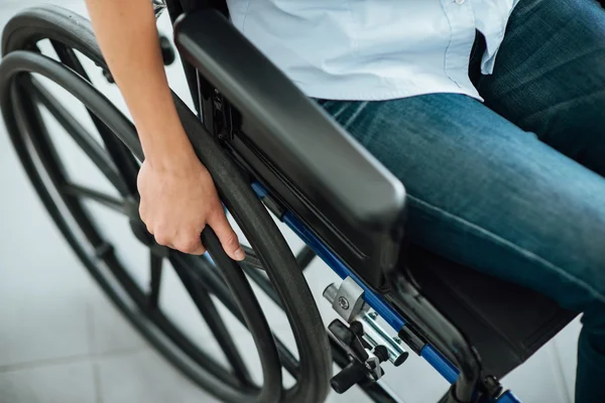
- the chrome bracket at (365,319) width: 0.03m
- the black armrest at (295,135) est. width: 0.06m
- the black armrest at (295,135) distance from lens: 0.95m
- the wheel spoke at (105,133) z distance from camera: 1.43m
